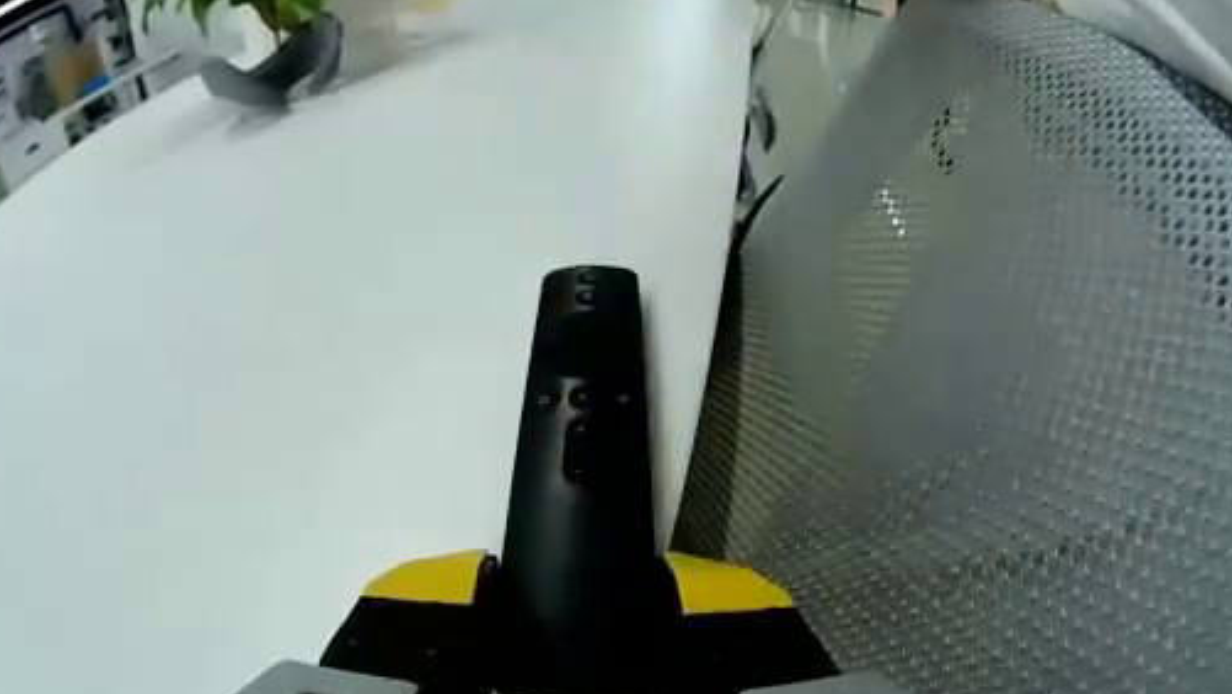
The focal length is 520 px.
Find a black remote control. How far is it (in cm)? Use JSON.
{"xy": [581, 572], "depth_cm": 10.1}
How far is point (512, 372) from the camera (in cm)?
18.1
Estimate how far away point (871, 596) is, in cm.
9.1
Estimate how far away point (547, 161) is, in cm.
31.4
